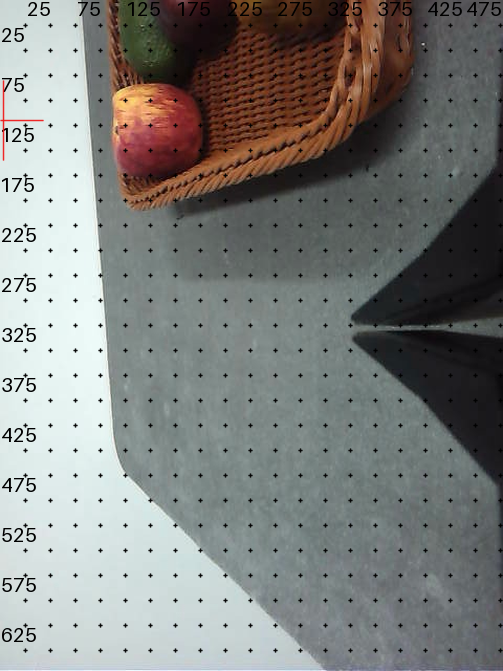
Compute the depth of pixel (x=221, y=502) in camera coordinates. 17.8 in.
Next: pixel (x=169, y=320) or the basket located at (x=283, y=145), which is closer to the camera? The basket located at (x=283, y=145).
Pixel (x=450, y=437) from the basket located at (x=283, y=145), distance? 6.5 in.
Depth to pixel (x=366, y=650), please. 12.0 in.
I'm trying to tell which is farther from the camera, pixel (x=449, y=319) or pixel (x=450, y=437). Pixel (x=450, y=437).
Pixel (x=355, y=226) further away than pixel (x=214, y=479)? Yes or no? No.
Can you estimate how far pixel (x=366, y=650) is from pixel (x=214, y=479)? 7.9 in.
